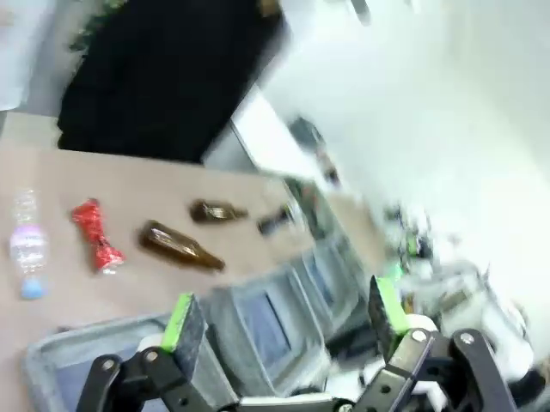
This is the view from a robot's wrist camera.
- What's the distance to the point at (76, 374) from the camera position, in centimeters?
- About 31.7 cm from the camera.
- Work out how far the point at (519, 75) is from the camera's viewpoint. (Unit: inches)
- The camera is 67.4 in from the point at (519, 75).
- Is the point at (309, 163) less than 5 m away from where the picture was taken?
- Yes
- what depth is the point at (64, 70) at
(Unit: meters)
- 1.469 m or so.
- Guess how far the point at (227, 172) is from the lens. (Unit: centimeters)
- I'd estimate 97.0 cm.
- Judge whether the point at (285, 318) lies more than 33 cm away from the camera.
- Yes
